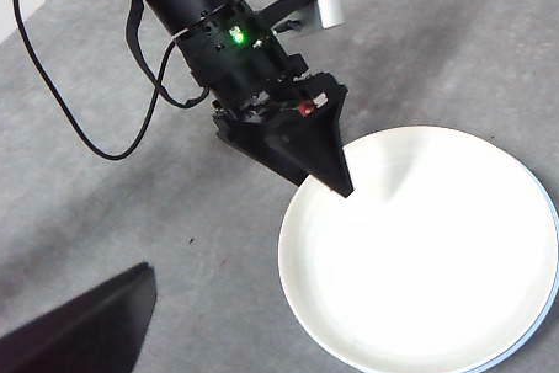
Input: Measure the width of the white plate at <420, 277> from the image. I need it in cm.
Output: about 20.9 centimetres
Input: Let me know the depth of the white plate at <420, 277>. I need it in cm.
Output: about 41.6 centimetres
